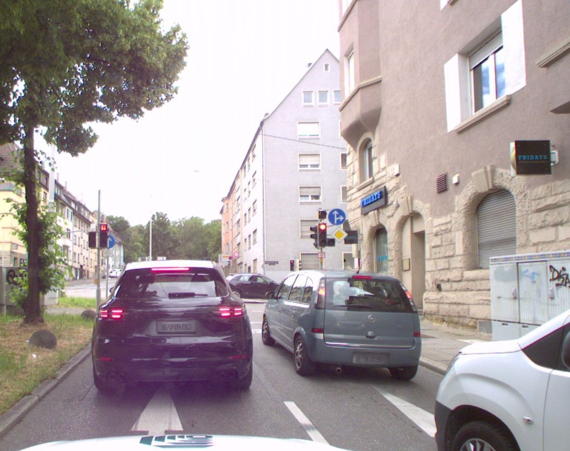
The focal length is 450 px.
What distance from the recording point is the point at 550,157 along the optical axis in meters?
9.54

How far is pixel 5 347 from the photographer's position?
646cm

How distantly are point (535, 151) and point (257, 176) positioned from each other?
33049mm

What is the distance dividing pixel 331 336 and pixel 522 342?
3.77 metres

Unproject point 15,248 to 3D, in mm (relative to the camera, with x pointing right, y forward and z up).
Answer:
(-27846, 41433, -2079)

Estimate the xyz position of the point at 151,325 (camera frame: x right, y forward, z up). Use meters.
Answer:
(-1.48, 4.73, -1.10)

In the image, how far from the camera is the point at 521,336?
292cm

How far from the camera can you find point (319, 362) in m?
6.59

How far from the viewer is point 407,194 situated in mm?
14811

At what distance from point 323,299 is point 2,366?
15.0 ft

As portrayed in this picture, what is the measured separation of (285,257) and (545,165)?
28.2m

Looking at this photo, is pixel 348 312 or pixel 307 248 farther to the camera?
pixel 307 248

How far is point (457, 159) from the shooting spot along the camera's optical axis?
12.5m

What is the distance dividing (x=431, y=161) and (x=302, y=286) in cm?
780

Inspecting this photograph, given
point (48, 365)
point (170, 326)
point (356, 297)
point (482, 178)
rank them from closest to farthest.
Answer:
point (170, 326), point (48, 365), point (356, 297), point (482, 178)

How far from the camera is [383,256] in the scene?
55.7ft

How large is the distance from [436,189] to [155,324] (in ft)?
33.7

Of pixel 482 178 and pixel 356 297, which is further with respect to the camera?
pixel 482 178

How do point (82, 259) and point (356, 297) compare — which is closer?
point (356, 297)

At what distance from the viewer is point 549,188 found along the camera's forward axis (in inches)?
384

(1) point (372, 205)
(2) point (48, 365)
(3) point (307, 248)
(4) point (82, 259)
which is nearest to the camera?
(2) point (48, 365)

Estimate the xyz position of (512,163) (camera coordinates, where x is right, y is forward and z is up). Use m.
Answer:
(3.95, 9.60, 1.05)

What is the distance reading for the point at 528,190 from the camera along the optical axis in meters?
10.3
